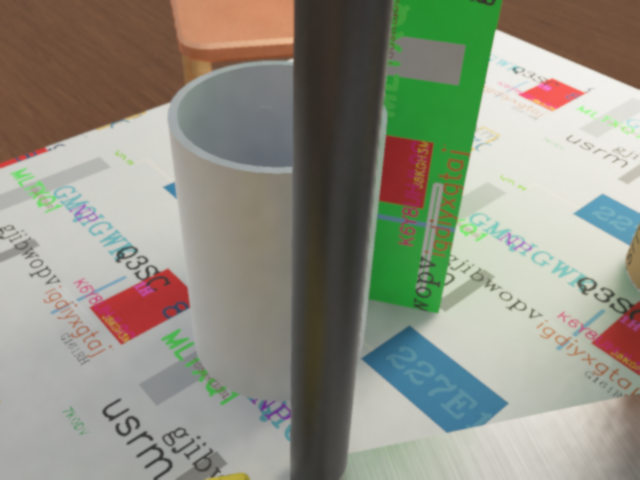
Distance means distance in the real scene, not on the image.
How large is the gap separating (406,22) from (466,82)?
0.029m

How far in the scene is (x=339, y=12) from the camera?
13.1 cm

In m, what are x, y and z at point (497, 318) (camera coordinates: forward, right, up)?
(0.313, 0.079, -0.035)

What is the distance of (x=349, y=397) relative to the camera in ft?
0.695

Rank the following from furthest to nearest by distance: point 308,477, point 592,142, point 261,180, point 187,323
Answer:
point 592,142, point 187,323, point 308,477, point 261,180

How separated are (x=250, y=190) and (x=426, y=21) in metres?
0.082

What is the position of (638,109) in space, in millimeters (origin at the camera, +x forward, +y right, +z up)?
(460, 207, 85)

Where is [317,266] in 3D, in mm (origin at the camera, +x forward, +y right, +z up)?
(173, -1, -6)

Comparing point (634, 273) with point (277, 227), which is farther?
point (634, 273)

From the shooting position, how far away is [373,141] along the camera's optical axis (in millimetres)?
153

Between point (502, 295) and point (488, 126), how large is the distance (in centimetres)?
15.0

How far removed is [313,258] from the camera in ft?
0.563

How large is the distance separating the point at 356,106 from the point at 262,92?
12.7cm

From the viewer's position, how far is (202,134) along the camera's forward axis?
258mm

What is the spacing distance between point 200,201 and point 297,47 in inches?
3.63

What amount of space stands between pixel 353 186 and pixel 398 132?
0.109 meters

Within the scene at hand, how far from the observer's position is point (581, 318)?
1.033 ft

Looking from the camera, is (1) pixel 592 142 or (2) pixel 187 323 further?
(1) pixel 592 142

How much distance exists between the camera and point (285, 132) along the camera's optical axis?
276 mm

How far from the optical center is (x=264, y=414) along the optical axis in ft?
0.888

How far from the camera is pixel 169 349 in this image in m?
0.294

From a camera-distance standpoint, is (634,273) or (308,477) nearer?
(308,477)

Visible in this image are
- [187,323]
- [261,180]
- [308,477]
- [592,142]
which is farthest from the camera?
[592,142]
